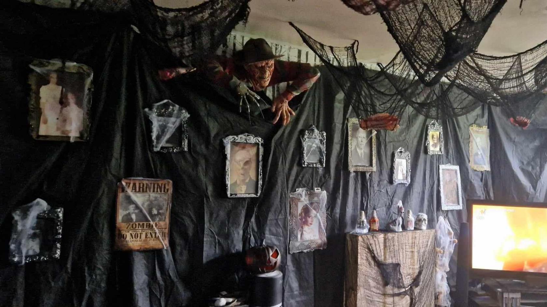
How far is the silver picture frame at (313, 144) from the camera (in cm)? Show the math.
Edge pixels: (313, 125), (313, 167)
Actual span ≈ 26.2 cm
Apparent span = 167 - 125 = 42 px
Focal length ≈ 310 px
Distance = focal length · actual span / apparent span = 310 · 26.2 / 42 = 193.4 cm
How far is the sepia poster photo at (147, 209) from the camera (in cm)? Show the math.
Edge pixels: (142, 178), (142, 250)
Actual span ≈ 34.3 cm
Apparent span = 250 - 178 = 72 px
Distance = focal length · actual span / apparent span = 310 · 34.3 / 72 = 147.7 cm
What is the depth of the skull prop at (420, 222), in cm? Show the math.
Edge pixels: (420, 212), (420, 230)
Actual span ≈ 12.2 cm
Apparent span = 230 - 212 = 18 px
Distance = focal length · actual span / apparent span = 310 · 12.2 / 18 = 210.1 cm
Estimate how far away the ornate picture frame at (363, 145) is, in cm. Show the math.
Edge pixels: (356, 118), (356, 171)
Actual span ≈ 36.3 cm
Apparent span = 171 - 118 = 53 px
Distance = focal length · actual span / apparent span = 310 · 36.3 / 53 = 212.3 cm
